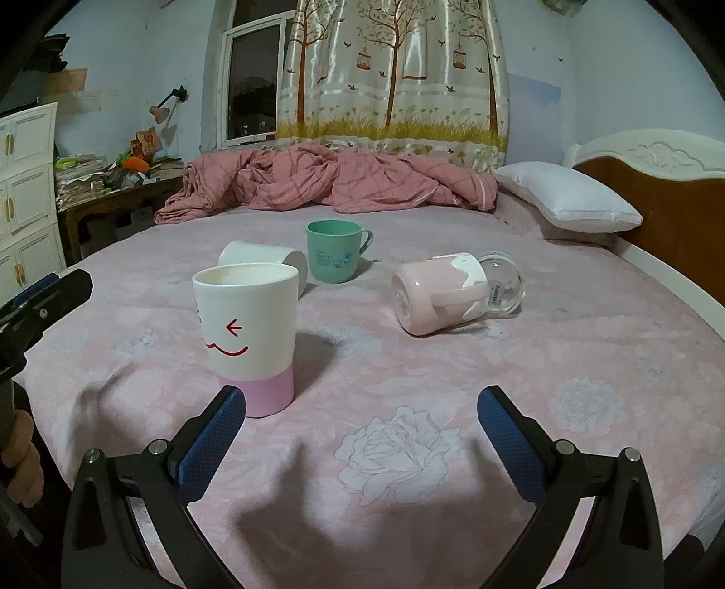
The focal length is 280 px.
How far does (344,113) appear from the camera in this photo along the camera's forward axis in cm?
115.4

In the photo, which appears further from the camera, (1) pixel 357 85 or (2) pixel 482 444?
(1) pixel 357 85

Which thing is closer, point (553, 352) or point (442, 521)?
point (442, 521)

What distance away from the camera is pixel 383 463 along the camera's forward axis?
15.6cm

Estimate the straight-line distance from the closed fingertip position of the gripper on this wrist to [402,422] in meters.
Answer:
0.078

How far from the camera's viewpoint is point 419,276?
0.943ft

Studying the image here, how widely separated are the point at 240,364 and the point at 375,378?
0.367 feet

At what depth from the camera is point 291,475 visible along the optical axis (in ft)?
0.480

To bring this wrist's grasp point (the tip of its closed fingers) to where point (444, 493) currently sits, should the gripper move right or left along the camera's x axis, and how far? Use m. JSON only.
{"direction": "right", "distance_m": 0.048}

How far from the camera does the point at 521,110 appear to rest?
100.8 centimetres

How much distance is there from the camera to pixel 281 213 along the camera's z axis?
0.976 m

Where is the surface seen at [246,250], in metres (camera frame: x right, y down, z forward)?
(-0.160, -0.077, 0.354)

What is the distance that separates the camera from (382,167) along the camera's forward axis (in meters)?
1.098

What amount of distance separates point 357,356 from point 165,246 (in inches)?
28.95

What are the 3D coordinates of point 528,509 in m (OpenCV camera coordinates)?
(0.102, 0.126, 0.114)

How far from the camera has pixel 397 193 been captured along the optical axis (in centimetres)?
106.0

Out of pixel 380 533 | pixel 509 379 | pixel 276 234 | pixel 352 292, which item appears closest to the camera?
pixel 380 533

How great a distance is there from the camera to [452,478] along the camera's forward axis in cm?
14.3

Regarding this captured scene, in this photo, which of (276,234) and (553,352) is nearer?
(553,352)

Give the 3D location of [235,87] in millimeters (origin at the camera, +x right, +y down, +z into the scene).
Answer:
(-870, -1493, 1307)

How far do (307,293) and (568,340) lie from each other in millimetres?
358

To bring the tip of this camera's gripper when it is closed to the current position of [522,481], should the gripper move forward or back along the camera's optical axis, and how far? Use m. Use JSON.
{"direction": "back", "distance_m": 0.063}

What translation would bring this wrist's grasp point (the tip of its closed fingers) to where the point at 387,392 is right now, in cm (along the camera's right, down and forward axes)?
(1.8, 3.2, 8.4)

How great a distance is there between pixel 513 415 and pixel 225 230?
0.870m

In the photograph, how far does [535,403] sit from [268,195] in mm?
1116

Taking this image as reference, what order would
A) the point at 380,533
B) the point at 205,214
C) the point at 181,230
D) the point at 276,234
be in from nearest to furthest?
the point at 380,533
the point at 276,234
the point at 181,230
the point at 205,214

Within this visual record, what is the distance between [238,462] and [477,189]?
4.068 feet
